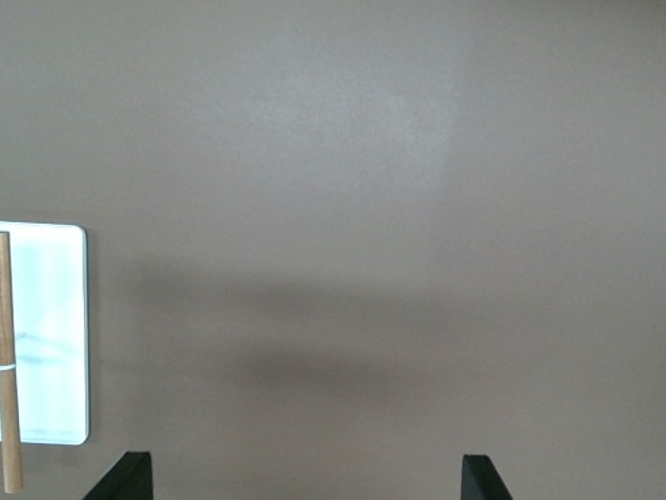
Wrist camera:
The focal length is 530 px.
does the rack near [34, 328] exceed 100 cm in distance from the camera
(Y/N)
N

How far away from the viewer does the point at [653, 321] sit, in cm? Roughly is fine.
The point at [653, 321] sits 56 cm from the camera.

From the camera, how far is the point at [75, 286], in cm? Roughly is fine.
The point at [75, 286] has a depth from the camera of 55 cm.

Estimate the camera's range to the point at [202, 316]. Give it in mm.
The range from the camera to the point at [202, 316] is 558 mm.

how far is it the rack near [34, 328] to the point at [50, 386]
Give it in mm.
The actual distance between the rack near [34, 328] and the point at [50, 386] is close to 66 mm.

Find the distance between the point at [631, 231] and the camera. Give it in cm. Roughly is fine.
Along the camera's viewing axis, the point at [631, 231] is 55 cm out.

